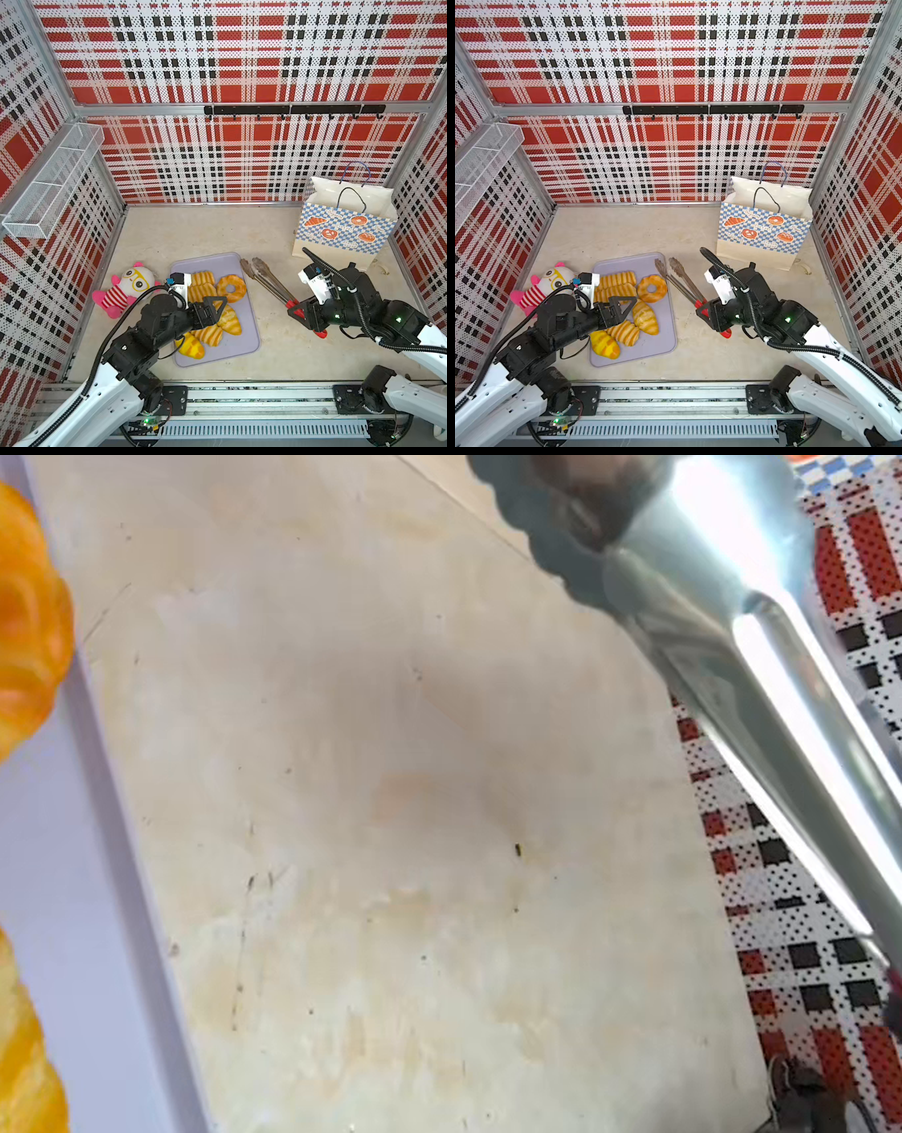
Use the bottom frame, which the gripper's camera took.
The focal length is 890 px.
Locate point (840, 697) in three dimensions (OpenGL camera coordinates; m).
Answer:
(0.074, 0.019, -0.188)

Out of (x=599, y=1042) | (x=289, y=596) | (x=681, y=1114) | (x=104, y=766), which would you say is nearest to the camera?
(x=104, y=766)

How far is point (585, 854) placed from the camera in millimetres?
578

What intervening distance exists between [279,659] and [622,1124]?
1.045 feet

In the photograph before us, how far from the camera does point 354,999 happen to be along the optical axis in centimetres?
38.0

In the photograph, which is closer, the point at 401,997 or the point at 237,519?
the point at 237,519

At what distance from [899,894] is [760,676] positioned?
6.0 centimetres

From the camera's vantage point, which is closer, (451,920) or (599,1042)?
(451,920)

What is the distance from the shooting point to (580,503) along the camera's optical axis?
0.548 feet

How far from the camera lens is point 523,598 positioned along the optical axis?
58.5cm

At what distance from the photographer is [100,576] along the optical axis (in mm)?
308

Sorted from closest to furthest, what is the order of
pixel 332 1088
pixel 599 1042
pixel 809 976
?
pixel 332 1088, pixel 599 1042, pixel 809 976

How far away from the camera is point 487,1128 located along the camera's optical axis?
436 mm

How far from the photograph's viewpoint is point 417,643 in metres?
0.47

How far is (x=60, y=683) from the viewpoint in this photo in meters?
0.26

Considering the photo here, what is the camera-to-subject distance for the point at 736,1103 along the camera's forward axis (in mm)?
671

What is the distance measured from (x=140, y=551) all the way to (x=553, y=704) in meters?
0.32

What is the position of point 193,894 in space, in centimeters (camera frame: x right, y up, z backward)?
(-9.5, -3.3, -32.0)

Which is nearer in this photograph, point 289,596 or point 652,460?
point 652,460

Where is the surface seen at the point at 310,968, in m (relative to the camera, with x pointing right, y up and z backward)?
(-0.058, -0.063, -0.360)

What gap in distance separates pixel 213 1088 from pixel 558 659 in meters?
0.38

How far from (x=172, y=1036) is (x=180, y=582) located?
16.3cm

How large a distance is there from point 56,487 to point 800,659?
0.832 feet
